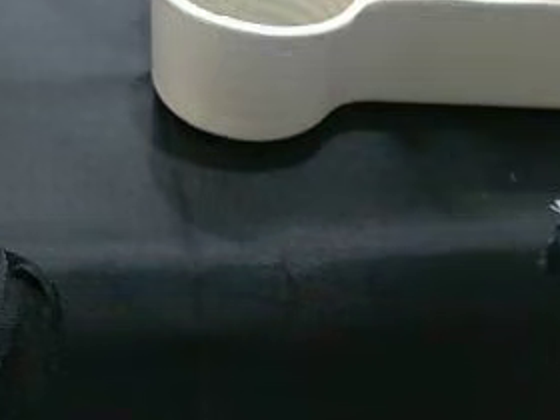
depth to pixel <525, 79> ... 241 millimeters
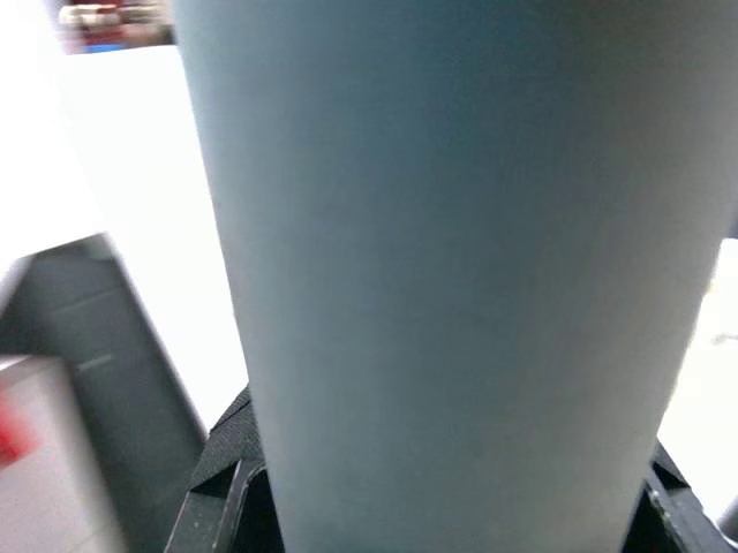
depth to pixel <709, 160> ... 47 millimeters
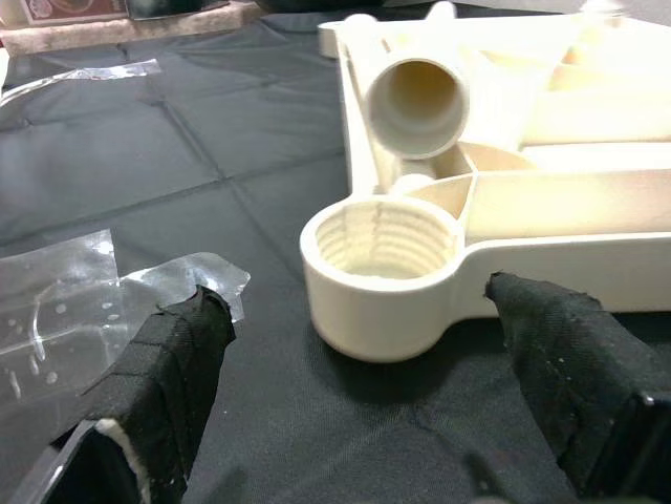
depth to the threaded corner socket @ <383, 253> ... 185 millimeters
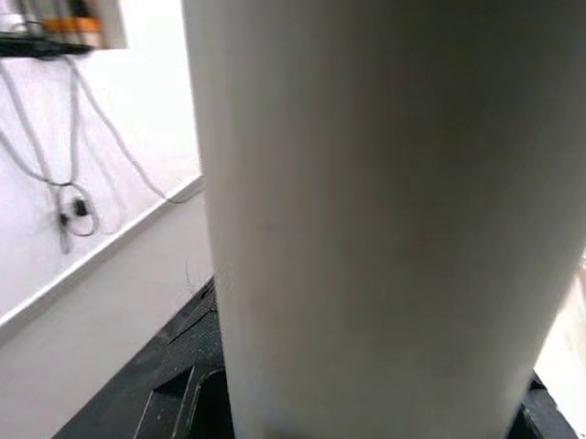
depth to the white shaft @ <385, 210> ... 44 millimeters
